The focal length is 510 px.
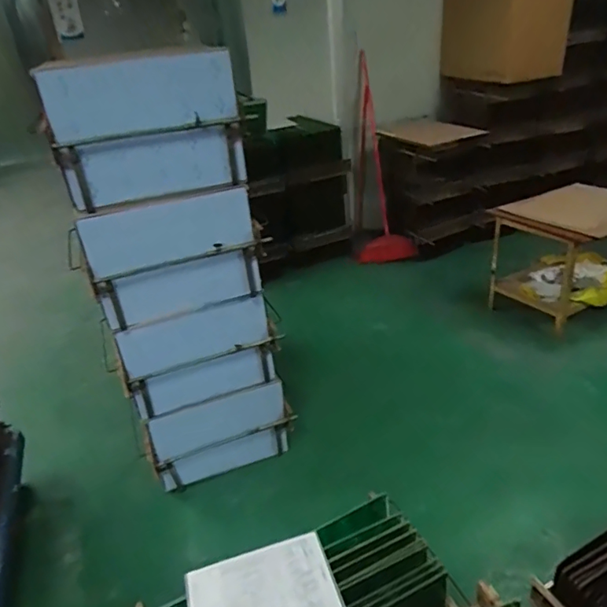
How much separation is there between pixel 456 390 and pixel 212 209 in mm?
1233

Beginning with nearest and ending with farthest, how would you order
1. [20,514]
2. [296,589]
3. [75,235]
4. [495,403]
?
[296,589] → [75,235] → [20,514] → [495,403]

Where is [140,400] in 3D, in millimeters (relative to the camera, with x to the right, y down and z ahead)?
(-509, 303, 1605)

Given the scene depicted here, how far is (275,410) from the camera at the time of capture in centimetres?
177.9

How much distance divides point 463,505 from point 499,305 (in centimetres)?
124.9

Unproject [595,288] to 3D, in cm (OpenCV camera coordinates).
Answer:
(133.4, -6.6, 234.9)

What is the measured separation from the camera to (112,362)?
158.5 cm

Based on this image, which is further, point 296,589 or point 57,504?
point 57,504

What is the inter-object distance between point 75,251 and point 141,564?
0.992 metres

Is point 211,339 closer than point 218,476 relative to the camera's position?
Yes

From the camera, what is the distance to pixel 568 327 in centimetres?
243.4

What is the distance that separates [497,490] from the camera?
169.3cm

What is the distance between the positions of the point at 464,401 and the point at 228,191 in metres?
1.239

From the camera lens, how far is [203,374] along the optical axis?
1.629 meters

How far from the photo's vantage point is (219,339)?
1591mm

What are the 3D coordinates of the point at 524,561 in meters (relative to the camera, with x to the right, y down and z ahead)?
(0.653, 0.762, 1.518)

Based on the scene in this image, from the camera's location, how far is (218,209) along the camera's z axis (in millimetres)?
1458

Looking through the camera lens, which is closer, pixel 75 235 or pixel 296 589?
pixel 296 589

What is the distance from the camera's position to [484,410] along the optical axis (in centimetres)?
197.5

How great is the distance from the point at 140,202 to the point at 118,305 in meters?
0.295

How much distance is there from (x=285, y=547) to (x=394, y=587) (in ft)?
0.826

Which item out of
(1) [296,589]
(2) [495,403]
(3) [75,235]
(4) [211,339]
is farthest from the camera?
(2) [495,403]

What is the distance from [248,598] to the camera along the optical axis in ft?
3.555
